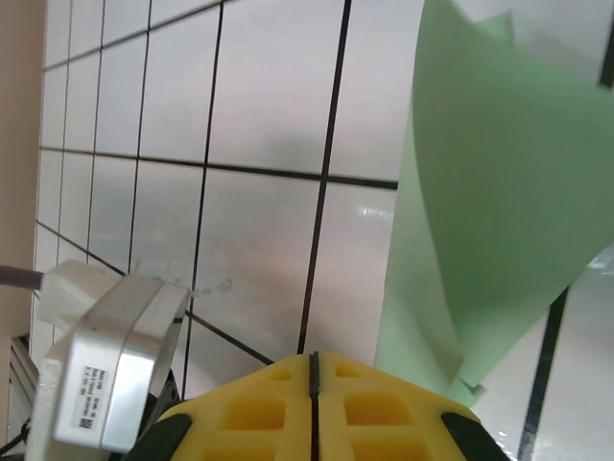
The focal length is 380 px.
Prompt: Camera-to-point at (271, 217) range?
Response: I'd estimate 20.2 centimetres.

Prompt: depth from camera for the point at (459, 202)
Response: About 13.5 centimetres from the camera.

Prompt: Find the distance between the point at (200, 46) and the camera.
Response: The depth is 24.7 centimetres.

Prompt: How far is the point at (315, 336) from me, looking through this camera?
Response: The point at (315, 336) sits about 18.1 centimetres away.

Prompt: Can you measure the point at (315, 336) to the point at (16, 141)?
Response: Straight line: 62.0 centimetres.

